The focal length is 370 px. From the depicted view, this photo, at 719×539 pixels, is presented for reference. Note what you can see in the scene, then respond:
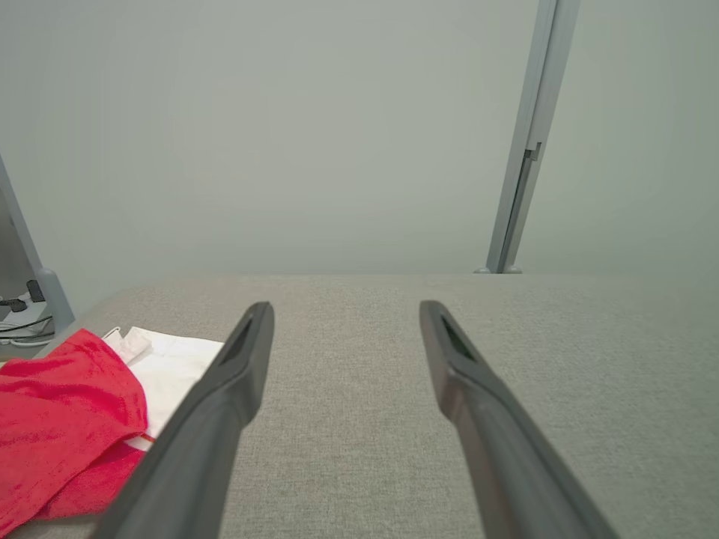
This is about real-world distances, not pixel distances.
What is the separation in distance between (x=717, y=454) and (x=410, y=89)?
25.21 inches

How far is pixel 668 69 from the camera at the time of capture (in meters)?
0.660

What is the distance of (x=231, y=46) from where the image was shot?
0.621 meters

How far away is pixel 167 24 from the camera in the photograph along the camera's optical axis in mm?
601

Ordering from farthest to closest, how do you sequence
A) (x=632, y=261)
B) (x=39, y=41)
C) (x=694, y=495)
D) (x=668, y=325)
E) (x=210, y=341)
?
1. (x=632, y=261)
2. (x=39, y=41)
3. (x=668, y=325)
4. (x=210, y=341)
5. (x=694, y=495)

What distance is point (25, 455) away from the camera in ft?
0.675

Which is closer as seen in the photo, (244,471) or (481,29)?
(244,471)

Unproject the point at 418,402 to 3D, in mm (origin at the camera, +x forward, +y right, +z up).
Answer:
(280, 46, -103)

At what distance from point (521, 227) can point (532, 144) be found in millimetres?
170

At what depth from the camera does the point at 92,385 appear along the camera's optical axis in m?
0.260

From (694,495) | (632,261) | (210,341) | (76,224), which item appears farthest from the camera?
(632,261)

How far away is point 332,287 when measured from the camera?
46.2cm

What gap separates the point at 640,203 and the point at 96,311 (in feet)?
3.270

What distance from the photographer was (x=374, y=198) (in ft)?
2.446

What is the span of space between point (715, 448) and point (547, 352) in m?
0.132

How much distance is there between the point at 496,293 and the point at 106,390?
0.405 metres

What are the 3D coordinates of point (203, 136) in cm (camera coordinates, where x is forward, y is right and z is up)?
(68.1, -28.7, 24.6)

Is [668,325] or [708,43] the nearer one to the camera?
[668,325]

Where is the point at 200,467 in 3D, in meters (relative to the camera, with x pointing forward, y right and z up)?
(0.060, -0.027, -0.034)

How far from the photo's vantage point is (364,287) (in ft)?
1.513

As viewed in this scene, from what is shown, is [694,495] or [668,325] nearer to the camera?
[694,495]

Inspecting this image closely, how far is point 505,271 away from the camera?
33.16 inches

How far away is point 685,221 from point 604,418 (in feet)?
2.547
